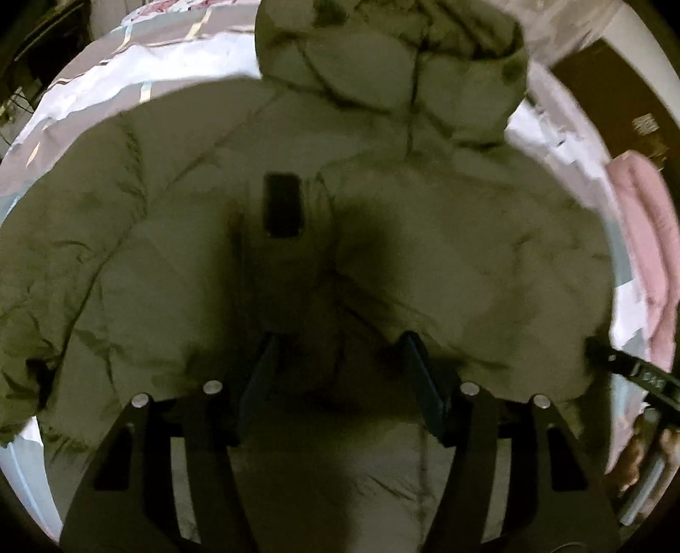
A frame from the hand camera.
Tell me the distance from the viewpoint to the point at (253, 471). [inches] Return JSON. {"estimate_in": 4.1}
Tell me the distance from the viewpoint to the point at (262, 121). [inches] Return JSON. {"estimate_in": 6.5}
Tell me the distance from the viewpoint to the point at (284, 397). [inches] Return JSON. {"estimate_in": 4.9}
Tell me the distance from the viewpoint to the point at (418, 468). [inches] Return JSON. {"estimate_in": 4.9}
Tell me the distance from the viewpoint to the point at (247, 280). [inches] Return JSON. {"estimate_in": 5.3}
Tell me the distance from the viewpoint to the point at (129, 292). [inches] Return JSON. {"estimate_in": 4.5}
